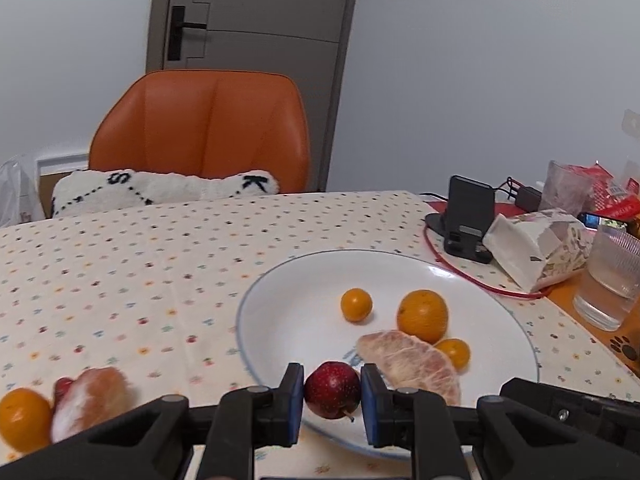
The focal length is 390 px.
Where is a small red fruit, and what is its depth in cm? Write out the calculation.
Pixel: (332, 390)
Endpoints: (332, 360), (332, 419)
Size in the image = 419 - 360 = 59 px
Actual size ≈ 2.3 cm
Distance from the camera = focal length * actual size / size in the image = 390 * 2.3 / 59 = 15.2 cm
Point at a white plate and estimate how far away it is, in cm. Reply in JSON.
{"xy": [286, 297], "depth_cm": 29.4}
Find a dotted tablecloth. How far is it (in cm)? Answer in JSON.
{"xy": [76, 266], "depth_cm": 32.6}
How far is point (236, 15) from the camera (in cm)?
132.3
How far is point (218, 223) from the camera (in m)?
0.44
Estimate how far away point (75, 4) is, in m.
0.98
